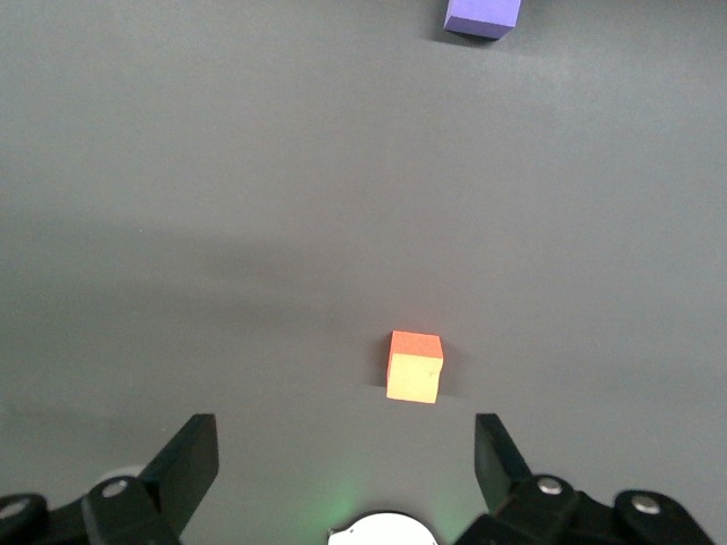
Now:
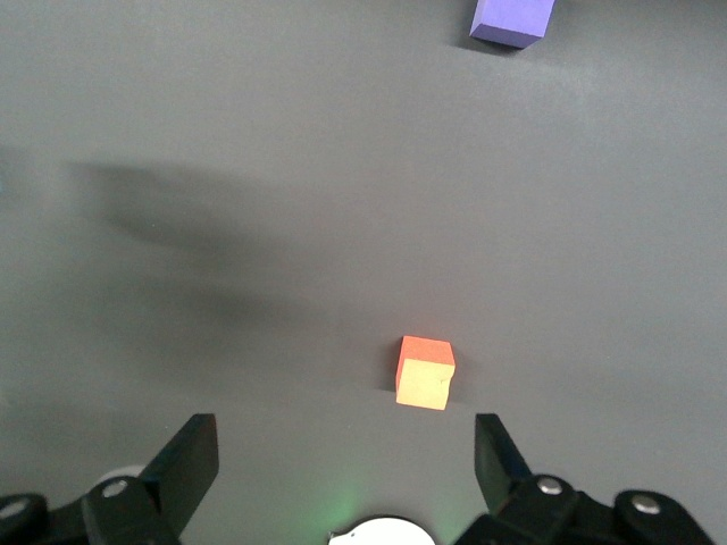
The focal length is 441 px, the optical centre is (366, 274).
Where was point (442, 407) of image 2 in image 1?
[433, 400]
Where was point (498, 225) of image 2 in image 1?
[481, 217]
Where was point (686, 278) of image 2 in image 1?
[673, 263]
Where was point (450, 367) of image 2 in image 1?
[439, 360]
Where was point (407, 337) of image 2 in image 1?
[396, 332]
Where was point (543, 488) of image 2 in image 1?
on the gripper
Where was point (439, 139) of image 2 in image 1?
[418, 133]
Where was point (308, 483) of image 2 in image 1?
[305, 480]
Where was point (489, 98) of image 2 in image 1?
[465, 90]
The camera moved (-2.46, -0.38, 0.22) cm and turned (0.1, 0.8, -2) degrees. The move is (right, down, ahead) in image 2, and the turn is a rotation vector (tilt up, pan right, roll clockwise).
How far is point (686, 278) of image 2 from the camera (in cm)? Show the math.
Same point in image 1: (673, 263)
Lens distortion: small
Without the rotation = (673, 263) rotated by (-0.1, -0.8, 2) degrees = (664, 274)
Disparity in x = 664 - 686 = -22 px
Pixels from centre = 664 - 366 = 298 px
Depth = (focal length * move right - pixels from centre * move ahead) / disparity = (441 * (-2.46) - 298 * 0.22) / (-22) = (-1084.86 - 65.56) / (-22) = -1150.42 / (-22) = 52.3 cm
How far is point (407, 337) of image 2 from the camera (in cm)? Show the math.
Same point in image 1: (396, 332)
Lens distortion: small
Without the rotation = (396, 332) rotated by (-0.1, -0.8, 2) degrees = (388, 334)
Disparity in x = 388 - 407 = -19 px
Pixels from centre = 388 - 366 = 22 px
Depth = (focal length * move right - pixels from centre * move ahead) / disparity = (441 * (-2.46) - 22 * 0.22) / (-19) = (-1084.86 - 4.84) / (-19) = -1089.7 / (-19) = 57.4 cm
